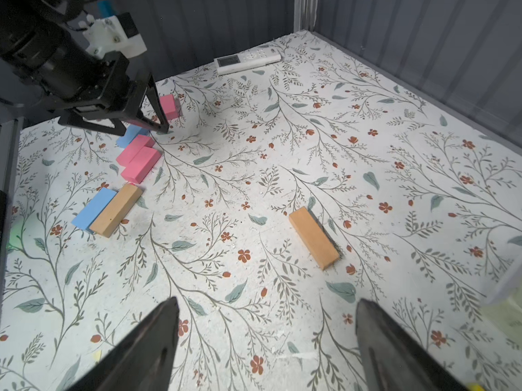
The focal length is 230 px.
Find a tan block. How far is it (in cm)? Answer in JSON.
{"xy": [317, 242], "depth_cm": 27.9}
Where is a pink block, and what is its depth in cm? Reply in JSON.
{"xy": [142, 141], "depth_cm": 39.9}
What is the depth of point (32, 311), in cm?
26.3
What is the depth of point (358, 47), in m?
0.597
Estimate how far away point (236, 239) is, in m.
0.301
